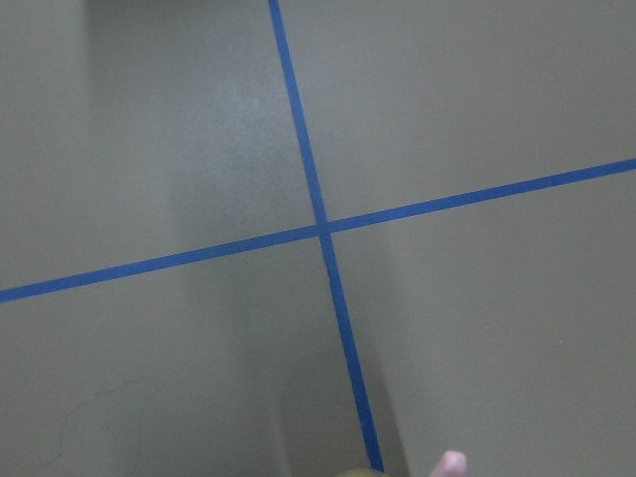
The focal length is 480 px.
Prompt: i need the depth for pixel x=358, y=349
Response: In this image, the depth of pixel x=358, y=349 is roughly 37.6 cm.

Prompt: i need the depth for pixel x=105, y=123
Response: In this image, the depth of pixel x=105, y=123 is roughly 43.4 cm.

Prompt: i need the depth for pixel x=294, y=292
Response: In this image, the depth of pixel x=294, y=292 is roughly 38.9 cm.

Prompt: i need the depth for pixel x=417, y=389
Response: In this image, the depth of pixel x=417, y=389 is roughly 36.8 cm.

Prompt: i need the depth for pixel x=8, y=197
Response: In this image, the depth of pixel x=8, y=197 is roughly 41.4 cm.

Prompt: i need the depth for pixel x=92, y=376
Response: In this image, the depth of pixel x=92, y=376 is roughly 37.3 cm.

Prompt: How far away from the viewer does pixel x=304, y=243 sit?
Response: Pixel x=304, y=243 appears at a camera distance of 40.1 cm.

Prompt: Using depth, how far is pixel x=294, y=292 from pixel x=92, y=376?
Response: The 3D distance between pixel x=294, y=292 and pixel x=92, y=376 comes to 17.0 cm.

